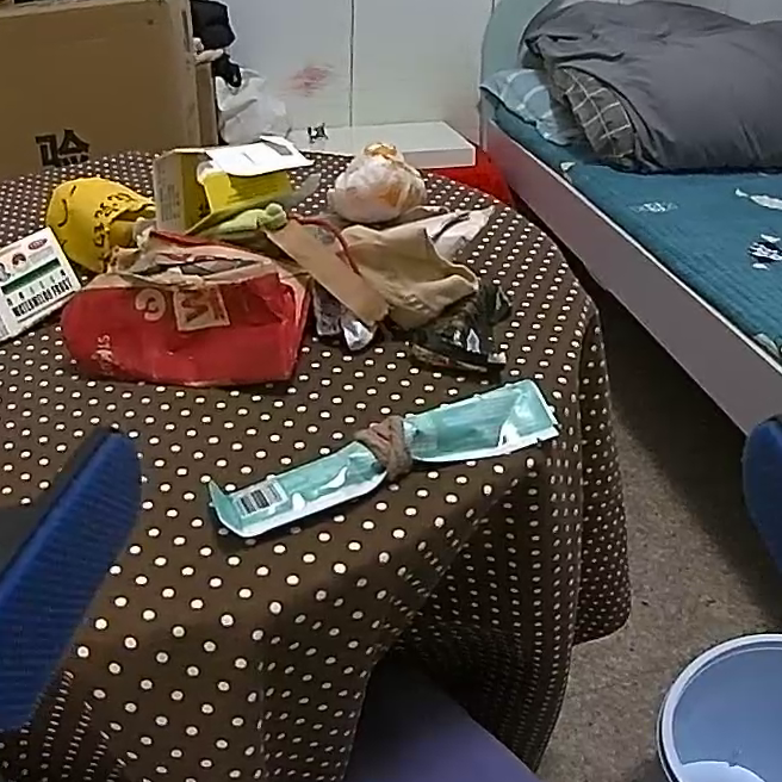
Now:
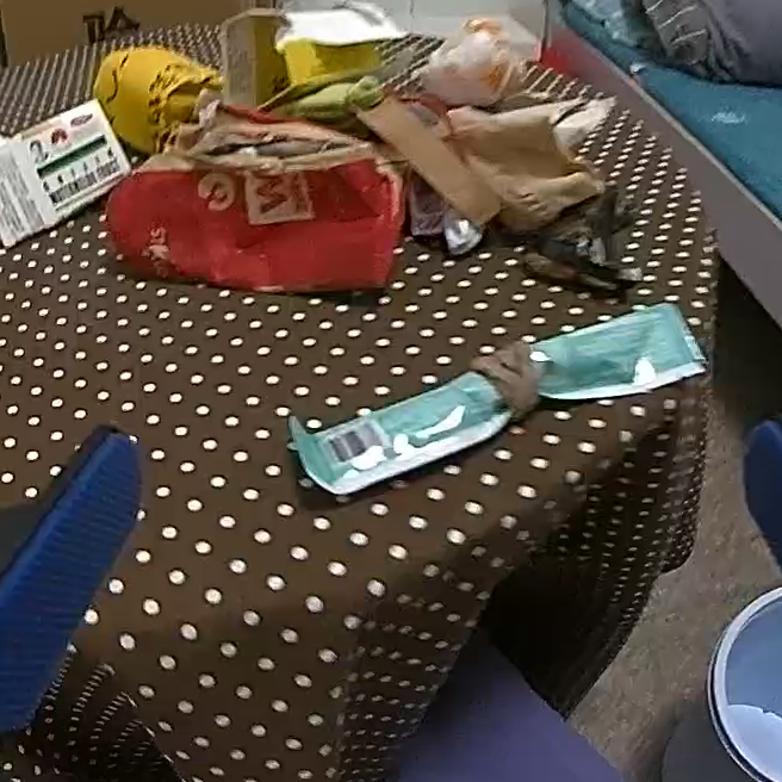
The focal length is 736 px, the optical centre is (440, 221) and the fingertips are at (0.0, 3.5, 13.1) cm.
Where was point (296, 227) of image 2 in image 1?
[215, 332]
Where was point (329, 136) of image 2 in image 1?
[241, 255]
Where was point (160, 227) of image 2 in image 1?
[105, 334]
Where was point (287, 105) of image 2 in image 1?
[208, 229]
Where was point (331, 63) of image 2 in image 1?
[246, 192]
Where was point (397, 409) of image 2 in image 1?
[294, 473]
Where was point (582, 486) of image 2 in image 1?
[450, 531]
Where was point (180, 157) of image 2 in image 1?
[120, 277]
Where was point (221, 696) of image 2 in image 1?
[159, 699]
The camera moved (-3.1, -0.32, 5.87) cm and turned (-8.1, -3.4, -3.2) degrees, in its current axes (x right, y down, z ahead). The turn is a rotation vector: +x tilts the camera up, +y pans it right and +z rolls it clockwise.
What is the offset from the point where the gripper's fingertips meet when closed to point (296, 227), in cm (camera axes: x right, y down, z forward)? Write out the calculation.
Same point in image 1: (215, 332)
Lens distortion: too large to triangulate
Estimated depth ≈ 29.1 cm
Right of the camera = (x - centre x) · depth / focal length = (296 - 440) · 29.1 / 736 = -5.7 cm
Down from the camera = (y - centre y) · depth / focal length = (227 - 221) · 29.1 / 736 = 0.2 cm
From the fingertips = (right, down, depth) - fingertips = (-5.7, 0.2, 29.1) - (0.0, 3.5, 13.1) = (-5.7, -3.3, 16.0) cm
Between the fingers? no
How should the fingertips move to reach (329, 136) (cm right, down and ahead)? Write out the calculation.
Same point in image 1: (241, 255)
Lens distortion: too large to triangulate
Estimated depth ≈ 30.8 cm
Right of the camera = (x - centre x) · depth / focal length = (329 - 440) · 30.8 / 736 = -4.6 cm
Down from the camera = (y - centre y) · depth / focal length = (136 - 221) · 30.8 / 736 = -3.6 cm
From the fingertips = (right, down, depth) - fingertips = (-4.6, -3.6, 30.8) - (0.0, 3.5, 13.1) = (-4.6, -7.1, 17.7) cm
Between the fingers? no
